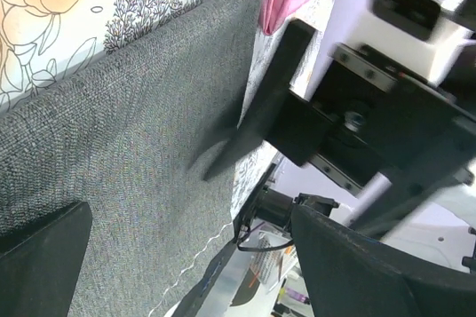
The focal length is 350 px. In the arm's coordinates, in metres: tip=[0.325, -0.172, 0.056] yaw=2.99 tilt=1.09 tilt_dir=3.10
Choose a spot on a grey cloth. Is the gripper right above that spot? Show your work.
Grey cloth: pixel (108, 139)
Going straight down, the gripper lands at: (113, 179)
Error right in the picture ≈ 0.001 m
Error up in the picture ≈ 0.023 m
Picture right, in the arm's axes = (cos(yaw), sin(yaw)) = (cos(2.99), sin(2.99)) = (-0.989, 0.151)
Picture up, in the arm's axes = (-sin(yaw), cos(yaw)) = (-0.151, -0.989)
Move = error right * picture right + error up * picture up = 0.001 * (-0.989, 0.151) + 0.023 * (-0.151, -0.989) = (-0.004, -0.023) m
Goal = tip + move = (0.325, -0.172) + (-0.004, -0.023) = (0.321, -0.195) m
Length of the move = sqrt((-0.004)^2 + (-0.023)^2) = 0.023 m
Lined up (within 0.02 m)? 0.023 >= 0.02, so no
